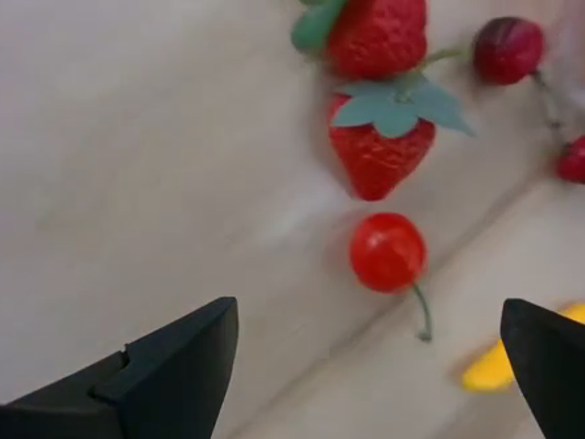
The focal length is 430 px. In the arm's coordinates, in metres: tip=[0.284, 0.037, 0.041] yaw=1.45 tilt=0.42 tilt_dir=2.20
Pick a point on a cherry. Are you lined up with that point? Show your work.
Cherry: at (388, 253)
Spot straight below the gripper: (325, 288)
Gap right in the picture ≈ 0.014 m
Gap up in the picture ≈ 0.014 m
Picture right, in the arm's axes = (cos(yaw), sin(yaw)) = (cos(1.45), sin(1.45)) = (0.121, 0.993)
Picture up, in the arm's axes = (-sin(yaw), cos(yaw)) = (-0.993, 0.121)
Move = gap right × picture right + gap up × picture up = 0.014 × (0.121, 0.993) + 0.014 × (-0.993, 0.121) = (-0.012, 0.016) m
Target = tip + move = (0.284, 0.037) + (-0.012, 0.016) = (0.272, 0.053) m
Distance to move = √((-0.012)² + 0.016²) = 0.02000 m
Lined up (within 0.02 m)? 0.02000 ≥ 0.02, so no
